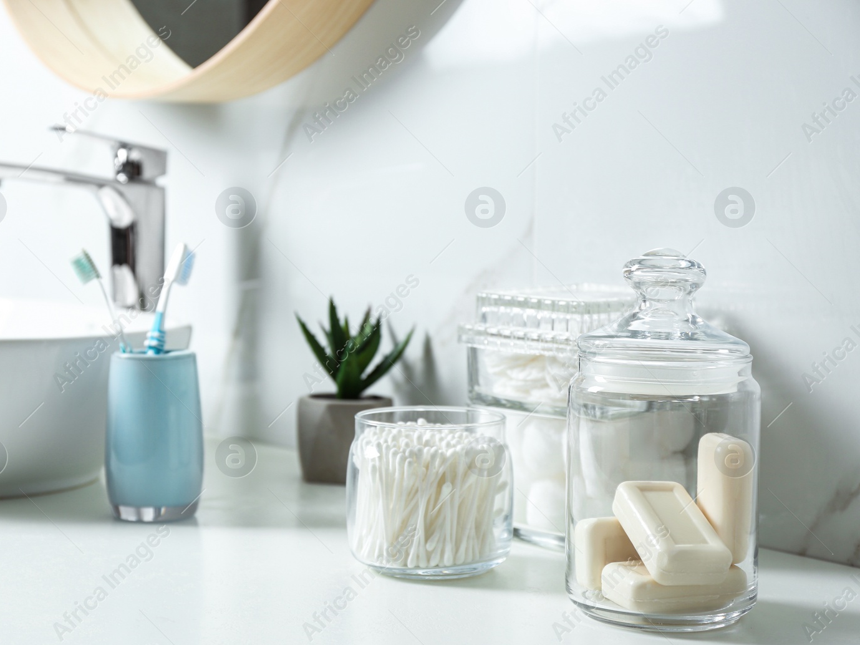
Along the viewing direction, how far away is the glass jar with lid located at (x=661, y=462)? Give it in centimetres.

72.5 centimetres

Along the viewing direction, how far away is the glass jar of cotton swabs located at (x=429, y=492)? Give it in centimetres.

77.3 centimetres

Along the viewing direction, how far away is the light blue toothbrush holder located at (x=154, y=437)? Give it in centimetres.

88.9 centimetres

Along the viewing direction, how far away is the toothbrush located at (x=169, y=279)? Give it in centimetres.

92.9 centimetres

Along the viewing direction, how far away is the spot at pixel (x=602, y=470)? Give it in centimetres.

73.8 centimetres

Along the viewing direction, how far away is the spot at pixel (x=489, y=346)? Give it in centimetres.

86.1 centimetres

